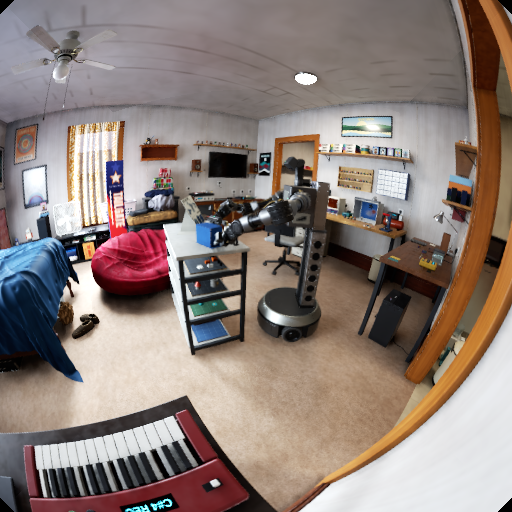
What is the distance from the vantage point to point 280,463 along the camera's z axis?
70.9cm

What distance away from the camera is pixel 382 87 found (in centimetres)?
178.0

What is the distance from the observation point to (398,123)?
213.3 cm

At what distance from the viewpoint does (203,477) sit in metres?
0.203

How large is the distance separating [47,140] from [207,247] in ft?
12.713

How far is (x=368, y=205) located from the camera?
2757 millimetres

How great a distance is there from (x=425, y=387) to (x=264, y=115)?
520.5 centimetres

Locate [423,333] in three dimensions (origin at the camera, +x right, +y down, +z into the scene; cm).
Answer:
(128.5, 59.4, 119.5)

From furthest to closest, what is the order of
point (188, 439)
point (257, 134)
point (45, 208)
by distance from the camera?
point (257, 134) > point (45, 208) > point (188, 439)

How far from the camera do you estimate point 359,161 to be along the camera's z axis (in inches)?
111.41

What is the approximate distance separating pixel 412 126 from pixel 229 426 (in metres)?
3.755

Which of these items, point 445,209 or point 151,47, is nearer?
point 151,47

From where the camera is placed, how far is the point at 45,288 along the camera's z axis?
1089 millimetres

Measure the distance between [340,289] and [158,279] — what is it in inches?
84.12

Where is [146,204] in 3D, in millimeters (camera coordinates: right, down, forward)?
(-1867, -878, 3218)

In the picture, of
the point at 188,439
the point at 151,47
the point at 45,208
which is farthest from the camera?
the point at 45,208

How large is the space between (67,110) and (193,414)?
14.905 ft

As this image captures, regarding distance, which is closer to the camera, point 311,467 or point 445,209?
point 311,467

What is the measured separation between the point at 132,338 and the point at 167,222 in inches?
81.03

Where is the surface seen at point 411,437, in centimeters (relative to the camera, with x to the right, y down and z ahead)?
(32.1, 37.5, 23.5)

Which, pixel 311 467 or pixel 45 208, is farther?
pixel 45 208

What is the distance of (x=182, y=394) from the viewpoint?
1.092 m

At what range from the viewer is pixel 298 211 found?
43.91 inches
